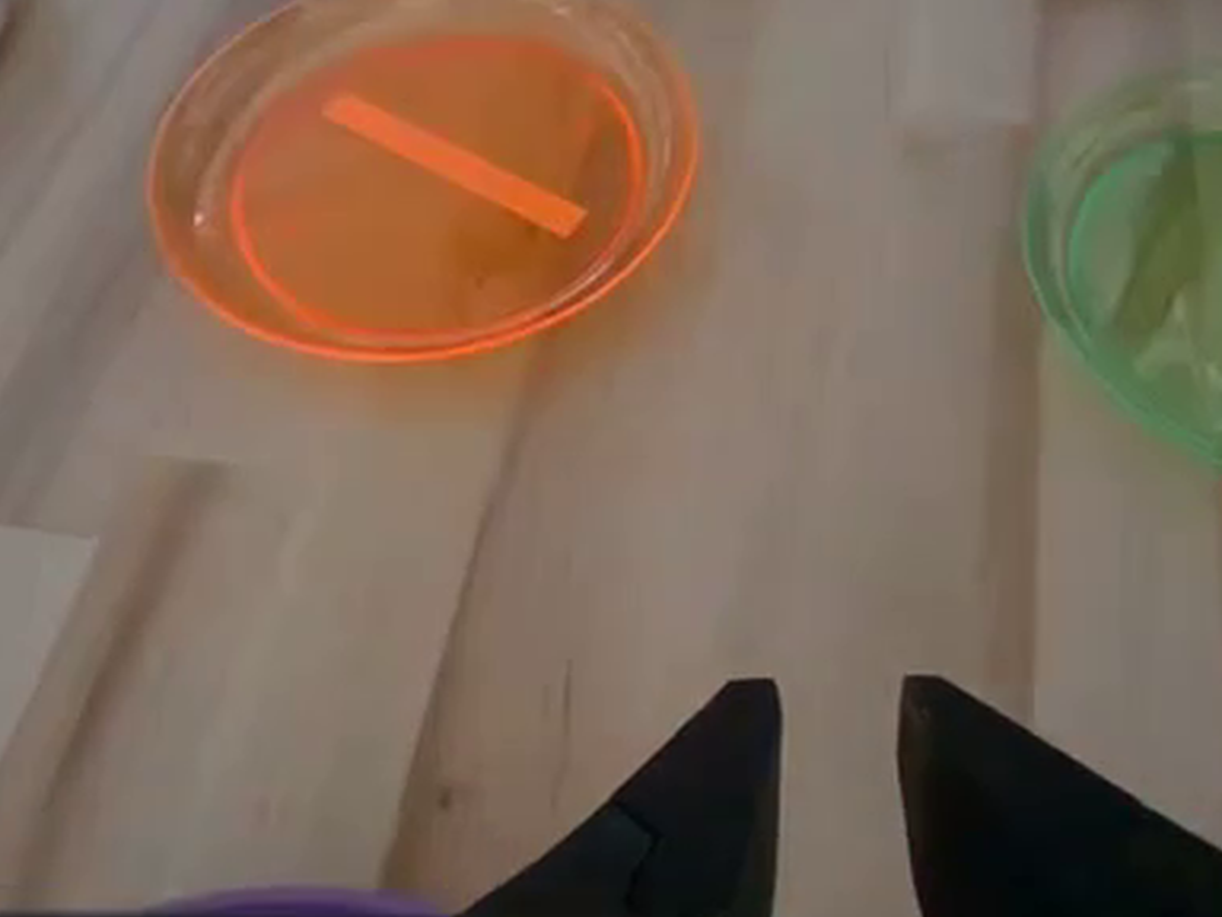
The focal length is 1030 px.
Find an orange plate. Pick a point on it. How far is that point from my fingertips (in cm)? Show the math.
Where the fingertips would meet: pixel (857, 736), depth ≈ 11.0 cm
Orange plate: pixel (424, 151), depth ≈ 32.0 cm
Ahead = object depth - fingertip depth = 32.0 - 11.0 = 21.0 cm
Right of the fingertips ≈ -11.5 cm
Down from the fingertips ≈ -14.5 cm
Distance = √(ahead² + right² + down²) = √(21.0² + (-11.5)² + (-14.5)²) = 28.0 cm
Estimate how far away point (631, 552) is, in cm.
26.2
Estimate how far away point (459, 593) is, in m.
0.256
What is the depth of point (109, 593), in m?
0.253
